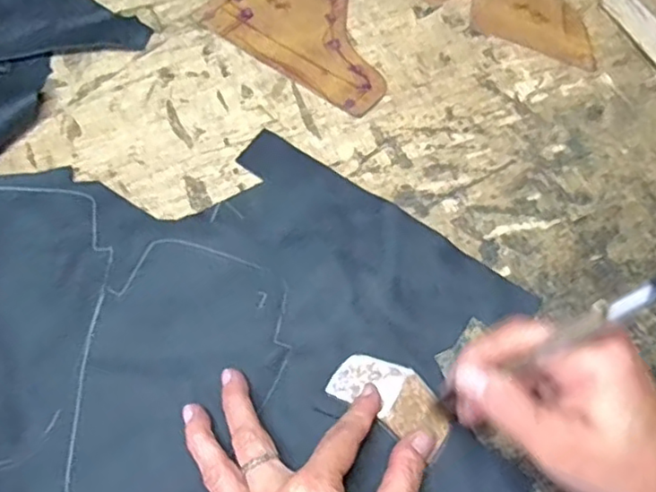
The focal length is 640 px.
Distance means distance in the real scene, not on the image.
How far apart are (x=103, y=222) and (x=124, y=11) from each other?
161 millimetres

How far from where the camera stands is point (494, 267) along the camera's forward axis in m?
0.369

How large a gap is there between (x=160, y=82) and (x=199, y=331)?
0.174m

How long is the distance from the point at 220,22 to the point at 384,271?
0.211 metres

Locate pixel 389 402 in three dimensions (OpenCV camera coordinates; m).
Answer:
(0.033, 0.084, 0.336)

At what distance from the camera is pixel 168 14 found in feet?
1.464

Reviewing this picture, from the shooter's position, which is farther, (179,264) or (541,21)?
(541,21)

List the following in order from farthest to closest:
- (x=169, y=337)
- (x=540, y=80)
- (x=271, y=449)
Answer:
(x=540, y=80) → (x=169, y=337) → (x=271, y=449)

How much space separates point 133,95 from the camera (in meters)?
0.422

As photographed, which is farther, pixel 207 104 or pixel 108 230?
pixel 207 104

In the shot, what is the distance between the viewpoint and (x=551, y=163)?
0.394 meters

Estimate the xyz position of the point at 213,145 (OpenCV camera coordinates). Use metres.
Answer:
(-0.072, -0.063, 0.405)

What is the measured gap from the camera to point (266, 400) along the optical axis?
1.109 ft

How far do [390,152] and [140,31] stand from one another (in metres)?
0.190

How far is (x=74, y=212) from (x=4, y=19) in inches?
6.27

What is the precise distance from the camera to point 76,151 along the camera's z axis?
406mm

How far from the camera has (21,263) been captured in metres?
0.370

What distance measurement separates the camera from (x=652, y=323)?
35.4 cm

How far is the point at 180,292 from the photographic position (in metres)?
0.363

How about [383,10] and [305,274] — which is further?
[383,10]

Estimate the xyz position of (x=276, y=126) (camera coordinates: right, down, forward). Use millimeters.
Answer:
(-33, -75, 409)

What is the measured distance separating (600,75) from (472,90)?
0.082 metres

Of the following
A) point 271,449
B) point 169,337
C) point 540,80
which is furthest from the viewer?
point 540,80
